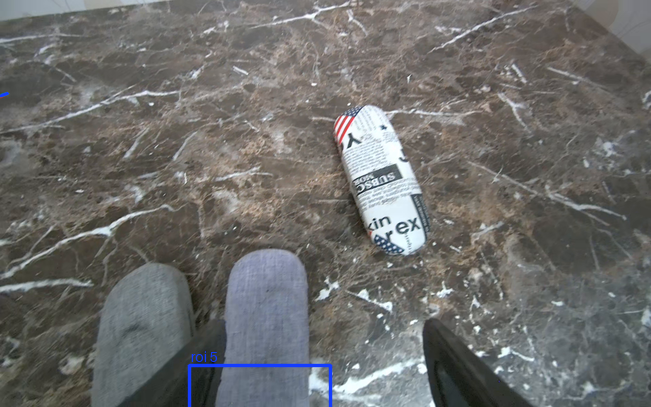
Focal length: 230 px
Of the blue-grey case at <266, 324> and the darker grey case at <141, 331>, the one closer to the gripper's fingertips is the blue-grey case.
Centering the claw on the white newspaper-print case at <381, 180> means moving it 5.5 centimetres to the right and 0.9 centimetres up.
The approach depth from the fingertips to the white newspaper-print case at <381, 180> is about 13.8 centimetres.
